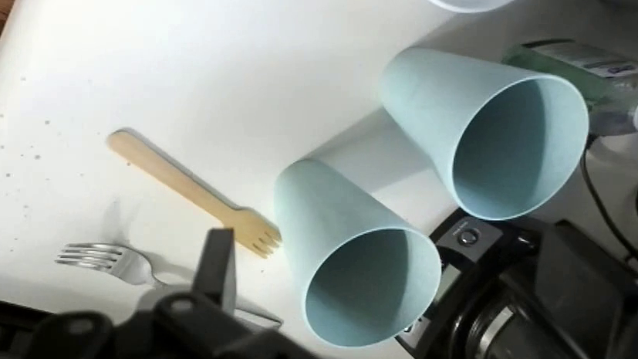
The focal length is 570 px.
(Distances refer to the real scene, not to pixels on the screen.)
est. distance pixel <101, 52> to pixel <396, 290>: 24.3 cm.
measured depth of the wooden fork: 41.1 cm.
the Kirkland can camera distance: Not found.
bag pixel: Not in frame.
